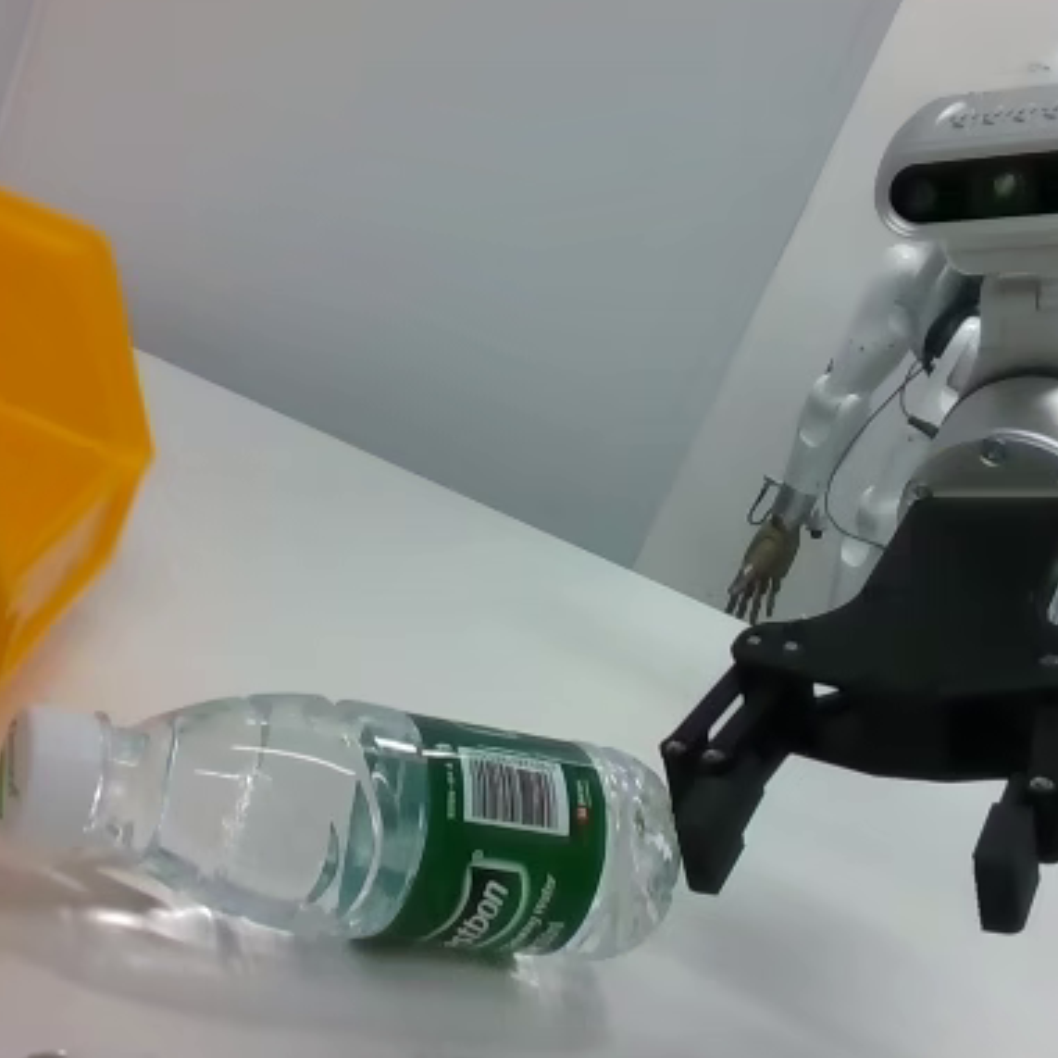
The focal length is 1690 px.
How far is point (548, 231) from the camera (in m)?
0.894
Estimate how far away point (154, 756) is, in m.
0.407
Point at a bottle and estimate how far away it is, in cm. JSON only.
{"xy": [306, 815], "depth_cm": 41.5}
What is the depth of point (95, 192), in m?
0.878
